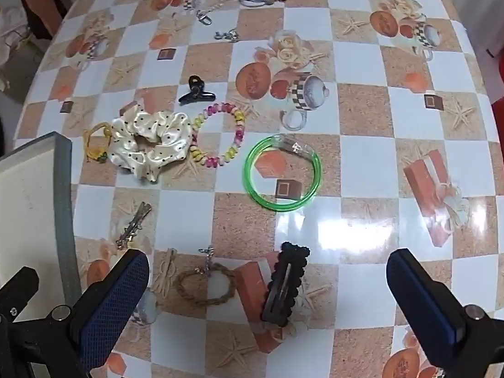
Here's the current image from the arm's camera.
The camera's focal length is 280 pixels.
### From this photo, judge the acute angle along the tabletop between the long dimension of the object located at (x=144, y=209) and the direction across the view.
about 53 degrees

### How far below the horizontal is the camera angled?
about 75 degrees

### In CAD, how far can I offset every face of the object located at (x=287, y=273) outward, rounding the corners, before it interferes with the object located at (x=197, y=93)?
about 18cm

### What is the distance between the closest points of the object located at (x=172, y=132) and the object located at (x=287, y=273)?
about 13cm

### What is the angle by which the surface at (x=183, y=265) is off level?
about 0 degrees

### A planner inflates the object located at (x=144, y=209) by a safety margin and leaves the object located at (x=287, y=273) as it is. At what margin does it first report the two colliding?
about 15cm

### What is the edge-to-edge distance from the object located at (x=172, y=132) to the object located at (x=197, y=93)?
about 2cm

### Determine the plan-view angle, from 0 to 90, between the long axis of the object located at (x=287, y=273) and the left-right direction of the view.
about 72 degrees

